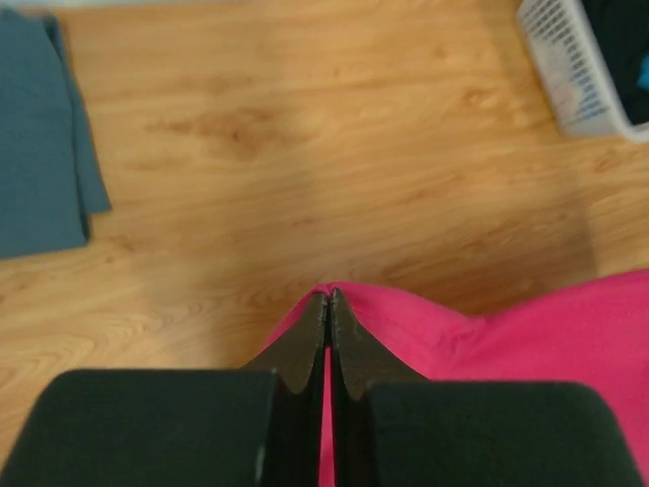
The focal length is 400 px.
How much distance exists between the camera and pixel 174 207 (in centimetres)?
40.1

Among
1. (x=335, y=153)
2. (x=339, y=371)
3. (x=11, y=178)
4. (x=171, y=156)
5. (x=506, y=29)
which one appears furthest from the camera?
(x=506, y=29)

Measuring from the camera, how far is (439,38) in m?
0.51

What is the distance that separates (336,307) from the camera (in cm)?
12.3

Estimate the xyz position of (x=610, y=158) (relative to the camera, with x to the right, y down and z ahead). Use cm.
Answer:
(41.6, -13.0, 58.2)

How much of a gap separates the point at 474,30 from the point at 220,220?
41.8cm

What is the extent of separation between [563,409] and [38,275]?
439 mm

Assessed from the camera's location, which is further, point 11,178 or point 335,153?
point 335,153

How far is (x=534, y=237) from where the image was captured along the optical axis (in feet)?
1.74

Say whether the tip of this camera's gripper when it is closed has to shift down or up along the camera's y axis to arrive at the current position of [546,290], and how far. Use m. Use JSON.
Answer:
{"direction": "down", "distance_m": 0.039}

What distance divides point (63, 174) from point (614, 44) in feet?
2.13

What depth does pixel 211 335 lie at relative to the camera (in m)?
0.40

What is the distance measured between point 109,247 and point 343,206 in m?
0.24

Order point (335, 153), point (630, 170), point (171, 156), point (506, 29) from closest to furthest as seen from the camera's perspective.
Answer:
1. point (171, 156)
2. point (335, 153)
3. point (506, 29)
4. point (630, 170)

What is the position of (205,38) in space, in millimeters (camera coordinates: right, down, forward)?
(-135, -223, 420)

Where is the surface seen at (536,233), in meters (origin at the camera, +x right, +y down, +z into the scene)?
(0.278, -0.017, 0.533)

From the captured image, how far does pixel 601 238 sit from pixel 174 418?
671 millimetres

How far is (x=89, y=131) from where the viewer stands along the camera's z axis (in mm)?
380

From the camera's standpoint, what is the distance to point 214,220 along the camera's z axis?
41.1cm

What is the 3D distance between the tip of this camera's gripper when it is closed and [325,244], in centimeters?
29.7

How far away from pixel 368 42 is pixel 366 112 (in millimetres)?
88

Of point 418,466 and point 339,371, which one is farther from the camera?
point 339,371

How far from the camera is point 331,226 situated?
17.65 inches

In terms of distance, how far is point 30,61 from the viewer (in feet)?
1.13

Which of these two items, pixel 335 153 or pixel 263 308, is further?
pixel 335 153

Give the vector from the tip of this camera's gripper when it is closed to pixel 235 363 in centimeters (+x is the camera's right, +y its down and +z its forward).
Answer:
(-9.8, 10.1, 25.9)

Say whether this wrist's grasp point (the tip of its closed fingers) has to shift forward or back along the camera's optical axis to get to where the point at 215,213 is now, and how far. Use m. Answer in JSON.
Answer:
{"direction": "forward", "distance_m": 0.263}
